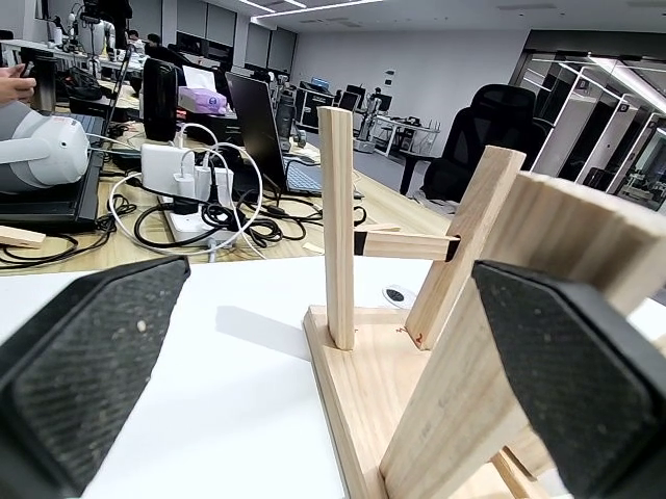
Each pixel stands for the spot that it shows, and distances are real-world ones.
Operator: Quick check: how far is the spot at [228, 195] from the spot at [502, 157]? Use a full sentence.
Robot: The segment joining the spot at [228, 195] and the spot at [502, 157] has a length of 41.4 cm.
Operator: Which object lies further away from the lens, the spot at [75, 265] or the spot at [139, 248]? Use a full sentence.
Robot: Of the spot at [75, 265] and the spot at [139, 248], the more remote from the camera is the spot at [139, 248].
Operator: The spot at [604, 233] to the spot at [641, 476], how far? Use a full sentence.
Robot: The spot at [641, 476] lies at a distance from the spot at [604, 233] of about 6.1 cm.
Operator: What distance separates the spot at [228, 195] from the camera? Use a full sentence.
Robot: The spot at [228, 195] sits 53.0 cm from the camera.
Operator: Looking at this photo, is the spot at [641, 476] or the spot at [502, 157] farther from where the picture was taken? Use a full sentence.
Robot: Ranking the spot at [641, 476] and the spot at [502, 157] by depth, the farther comes out as the spot at [502, 157].
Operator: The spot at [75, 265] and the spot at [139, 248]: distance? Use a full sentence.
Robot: The distance of the spot at [75, 265] from the spot at [139, 248] is about 7.8 cm.
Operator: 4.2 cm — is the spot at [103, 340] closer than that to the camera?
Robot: no
